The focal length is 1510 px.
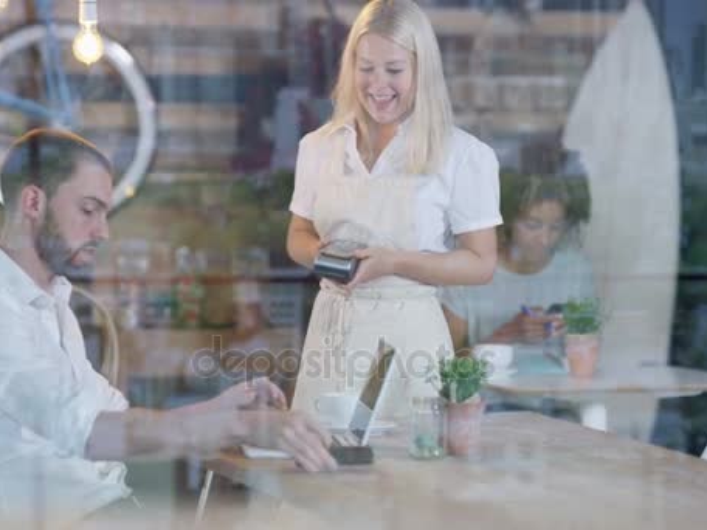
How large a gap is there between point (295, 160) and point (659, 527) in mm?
2890

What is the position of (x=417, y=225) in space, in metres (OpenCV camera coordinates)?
(0.15, -0.09, 3.60)

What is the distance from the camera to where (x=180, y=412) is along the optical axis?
2813 mm

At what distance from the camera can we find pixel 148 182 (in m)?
4.64

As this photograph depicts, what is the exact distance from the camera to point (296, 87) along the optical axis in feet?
16.4

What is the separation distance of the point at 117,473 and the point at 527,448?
777 mm

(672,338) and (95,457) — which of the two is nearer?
(95,457)

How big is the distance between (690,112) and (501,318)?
3.69ft

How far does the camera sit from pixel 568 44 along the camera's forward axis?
17.5ft

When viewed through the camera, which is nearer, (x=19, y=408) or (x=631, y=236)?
(x=19, y=408)

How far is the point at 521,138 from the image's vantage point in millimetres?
5219

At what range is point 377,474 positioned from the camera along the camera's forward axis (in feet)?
8.35

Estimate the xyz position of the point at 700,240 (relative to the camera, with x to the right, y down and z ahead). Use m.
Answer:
(1.26, -0.09, 5.50)

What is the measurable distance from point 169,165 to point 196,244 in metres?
0.26

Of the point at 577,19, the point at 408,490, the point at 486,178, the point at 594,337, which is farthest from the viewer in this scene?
the point at 577,19

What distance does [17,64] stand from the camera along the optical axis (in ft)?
14.7

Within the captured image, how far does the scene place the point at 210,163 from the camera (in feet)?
15.9

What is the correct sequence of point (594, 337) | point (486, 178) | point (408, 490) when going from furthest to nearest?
point (594, 337)
point (486, 178)
point (408, 490)

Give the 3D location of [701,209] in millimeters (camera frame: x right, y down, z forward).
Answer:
(1270, -201, 5512)

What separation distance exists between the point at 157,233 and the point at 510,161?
1300 millimetres

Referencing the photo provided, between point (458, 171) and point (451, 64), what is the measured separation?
1569 millimetres

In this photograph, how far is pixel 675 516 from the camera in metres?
2.23

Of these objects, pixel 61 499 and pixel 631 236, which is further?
pixel 631 236
